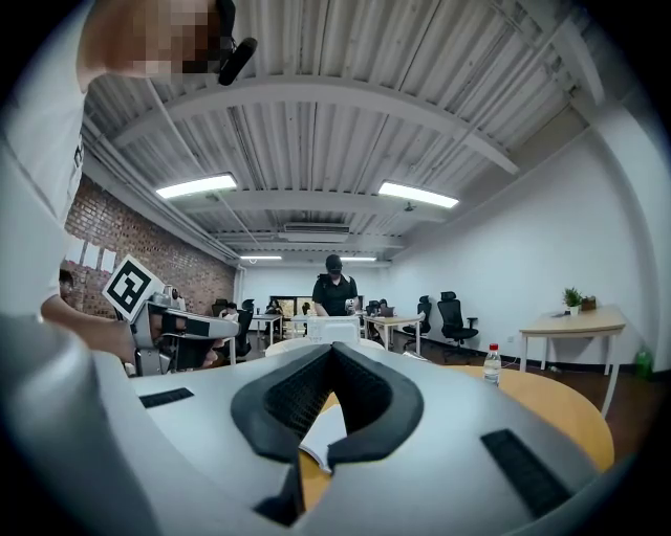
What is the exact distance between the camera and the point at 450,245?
2.850 m

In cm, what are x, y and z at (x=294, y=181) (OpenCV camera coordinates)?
(-63.0, -136.3, 230.8)

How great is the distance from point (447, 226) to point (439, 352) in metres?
2.587

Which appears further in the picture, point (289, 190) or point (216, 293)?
point (216, 293)

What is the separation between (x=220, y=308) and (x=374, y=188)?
4.517 metres

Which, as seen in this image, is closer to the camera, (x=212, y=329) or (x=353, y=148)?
(x=212, y=329)

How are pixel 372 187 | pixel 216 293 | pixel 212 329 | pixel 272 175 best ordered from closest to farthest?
pixel 212 329 → pixel 272 175 → pixel 372 187 → pixel 216 293

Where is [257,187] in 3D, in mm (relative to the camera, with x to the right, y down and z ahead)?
(-1302, -1356, 2395)

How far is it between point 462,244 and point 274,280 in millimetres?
5287

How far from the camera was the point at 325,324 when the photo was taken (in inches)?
51.09

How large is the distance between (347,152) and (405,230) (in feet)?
9.870

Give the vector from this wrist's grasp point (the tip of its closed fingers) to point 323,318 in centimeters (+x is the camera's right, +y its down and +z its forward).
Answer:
(-8.0, 38.9, 120.6)

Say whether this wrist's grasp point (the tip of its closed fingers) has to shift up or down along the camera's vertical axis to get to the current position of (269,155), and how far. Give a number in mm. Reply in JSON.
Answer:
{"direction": "up", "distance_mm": 1554}

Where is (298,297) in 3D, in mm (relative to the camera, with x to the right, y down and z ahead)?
(-1240, 1081, 5420)

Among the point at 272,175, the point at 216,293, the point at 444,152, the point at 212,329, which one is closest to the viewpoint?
the point at 212,329

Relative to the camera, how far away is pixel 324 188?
2.528 meters

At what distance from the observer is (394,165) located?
1.998m

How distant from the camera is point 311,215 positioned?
131.98 inches

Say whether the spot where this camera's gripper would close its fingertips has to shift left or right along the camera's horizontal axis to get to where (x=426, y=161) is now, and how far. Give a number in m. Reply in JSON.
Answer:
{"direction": "right", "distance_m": 1.336}

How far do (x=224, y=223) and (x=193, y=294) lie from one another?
1.920m

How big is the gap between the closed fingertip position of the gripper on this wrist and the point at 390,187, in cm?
193.5

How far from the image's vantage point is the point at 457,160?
170.2 cm

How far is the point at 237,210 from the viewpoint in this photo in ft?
9.652

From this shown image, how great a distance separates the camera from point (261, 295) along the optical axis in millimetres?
5040

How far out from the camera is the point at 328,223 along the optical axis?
11.024ft

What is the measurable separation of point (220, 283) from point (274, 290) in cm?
174.7
